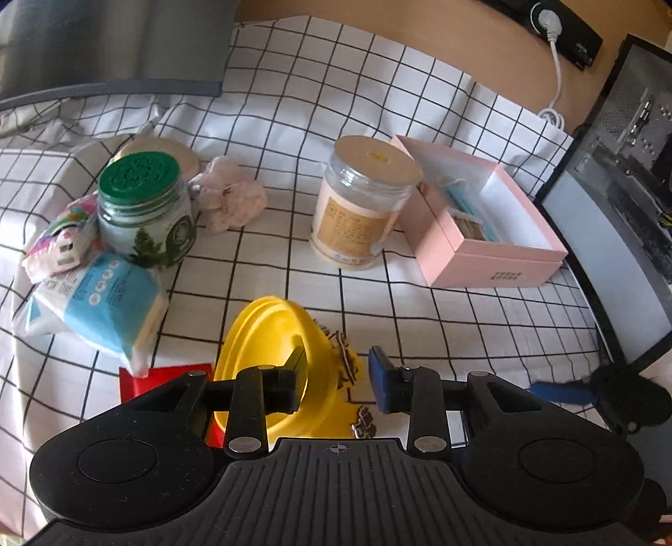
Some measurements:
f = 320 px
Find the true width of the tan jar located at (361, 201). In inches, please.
2.7 inches
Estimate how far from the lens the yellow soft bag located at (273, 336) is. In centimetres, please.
17.3 centimetres
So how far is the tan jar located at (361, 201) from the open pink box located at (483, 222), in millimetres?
249 millimetres
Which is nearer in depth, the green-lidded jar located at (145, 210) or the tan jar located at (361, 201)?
The green-lidded jar
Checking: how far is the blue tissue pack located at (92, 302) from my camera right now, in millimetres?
155 millimetres
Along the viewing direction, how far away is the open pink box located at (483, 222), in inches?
15.8 inches
